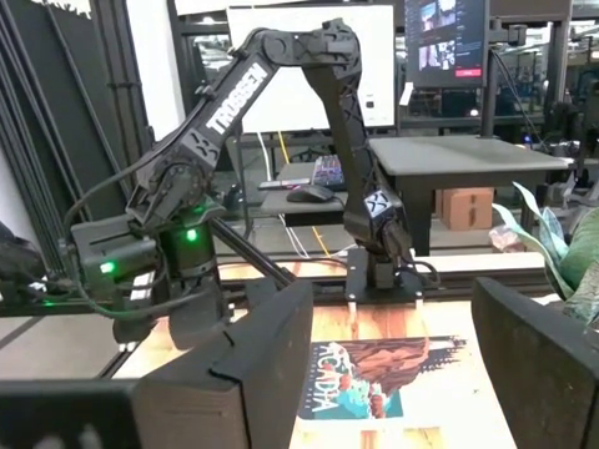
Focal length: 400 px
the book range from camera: 47.0 cm
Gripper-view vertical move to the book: down
